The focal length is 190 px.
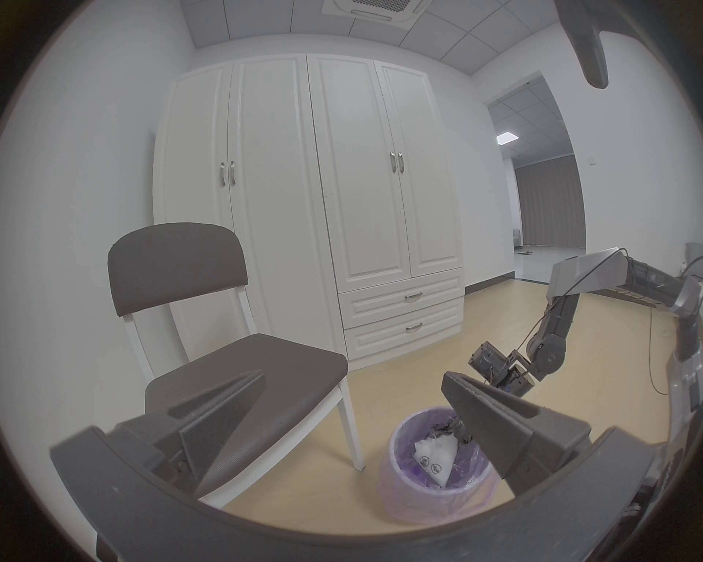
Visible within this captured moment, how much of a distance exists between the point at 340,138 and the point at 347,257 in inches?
22.46

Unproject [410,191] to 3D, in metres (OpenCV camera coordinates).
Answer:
(0.306, -0.465, 0.900)

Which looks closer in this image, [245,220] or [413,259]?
[245,220]

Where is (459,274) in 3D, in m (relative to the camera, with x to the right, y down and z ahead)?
(0.659, -0.047, 1.063)

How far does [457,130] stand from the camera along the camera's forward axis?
5.097 feet

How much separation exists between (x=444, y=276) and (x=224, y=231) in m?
1.07

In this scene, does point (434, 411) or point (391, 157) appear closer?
point (434, 411)

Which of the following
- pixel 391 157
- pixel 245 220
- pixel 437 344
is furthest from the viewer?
pixel 437 344

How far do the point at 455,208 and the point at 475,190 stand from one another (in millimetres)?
1159

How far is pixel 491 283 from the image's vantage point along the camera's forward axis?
6.417 ft

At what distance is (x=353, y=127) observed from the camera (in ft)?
2.52

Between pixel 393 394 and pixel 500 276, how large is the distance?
216.7 cm

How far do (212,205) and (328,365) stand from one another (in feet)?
2.60

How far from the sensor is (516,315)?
1.17 meters

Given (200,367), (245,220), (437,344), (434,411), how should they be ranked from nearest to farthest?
(200,367) < (434,411) < (245,220) < (437,344)

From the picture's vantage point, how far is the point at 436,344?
3.548ft

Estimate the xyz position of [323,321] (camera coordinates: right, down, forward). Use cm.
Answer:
(-13.0, 18.4, 87.7)

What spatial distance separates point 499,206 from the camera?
6.088ft

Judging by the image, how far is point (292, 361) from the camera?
0.38 m

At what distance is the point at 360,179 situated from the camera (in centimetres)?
82.1

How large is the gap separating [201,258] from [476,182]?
94.71 inches

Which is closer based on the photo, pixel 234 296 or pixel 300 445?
pixel 300 445

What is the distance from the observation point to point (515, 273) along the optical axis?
7.531ft
